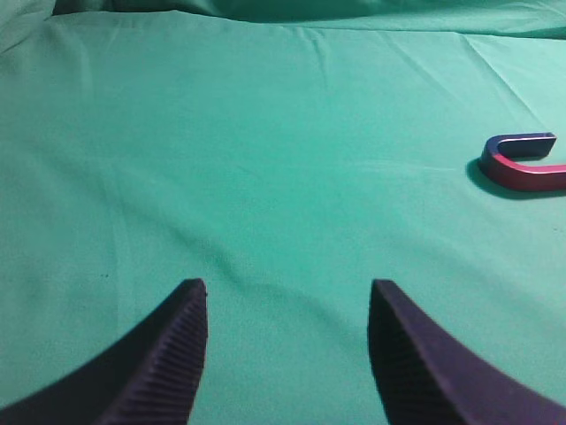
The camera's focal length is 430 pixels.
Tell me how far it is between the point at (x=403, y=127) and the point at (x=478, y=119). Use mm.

approx 78 millimetres

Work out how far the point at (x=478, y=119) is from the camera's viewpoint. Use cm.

Close to 41.6 centimetres.

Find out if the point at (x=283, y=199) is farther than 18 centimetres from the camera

yes

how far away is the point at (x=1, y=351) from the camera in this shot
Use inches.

8.4 inches or so.

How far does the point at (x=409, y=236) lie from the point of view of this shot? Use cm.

The depth is 29.1 centimetres.

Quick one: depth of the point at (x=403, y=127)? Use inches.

Roughly 15.7 inches from the viewpoint.

